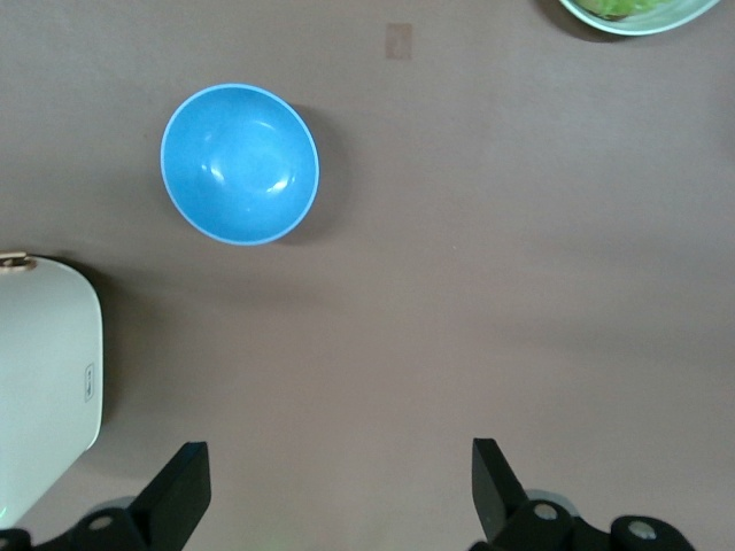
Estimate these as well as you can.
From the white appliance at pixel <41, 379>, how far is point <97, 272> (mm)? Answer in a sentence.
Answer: A string stretched from the white appliance at pixel <41, 379> to point <97, 272> would measure 124 millimetres.
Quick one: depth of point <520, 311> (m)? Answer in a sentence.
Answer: From the lens, point <520, 311> is about 0.481 metres away.
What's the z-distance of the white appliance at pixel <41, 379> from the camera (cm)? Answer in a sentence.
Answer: From the viewpoint of this photo, the white appliance at pixel <41, 379> is 38.1 centimetres away.
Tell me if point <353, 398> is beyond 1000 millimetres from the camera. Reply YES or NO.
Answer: NO
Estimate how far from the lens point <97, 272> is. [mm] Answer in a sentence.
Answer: The camera is separated from point <97, 272> by 462 millimetres.
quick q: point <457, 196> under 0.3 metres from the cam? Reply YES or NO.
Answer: NO
